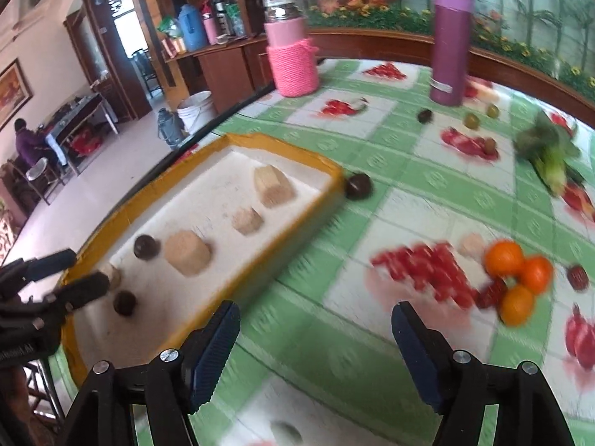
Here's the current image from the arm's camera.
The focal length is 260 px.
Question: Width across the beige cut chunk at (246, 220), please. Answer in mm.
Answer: 26 millimeters.

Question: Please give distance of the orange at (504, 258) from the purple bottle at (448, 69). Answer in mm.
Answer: 318 millimeters.

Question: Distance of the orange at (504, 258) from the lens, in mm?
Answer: 154 millimeters.

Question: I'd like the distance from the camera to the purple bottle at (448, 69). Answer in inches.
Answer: 11.7 inches.

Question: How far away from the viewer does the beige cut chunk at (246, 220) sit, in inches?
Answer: 8.7 inches.

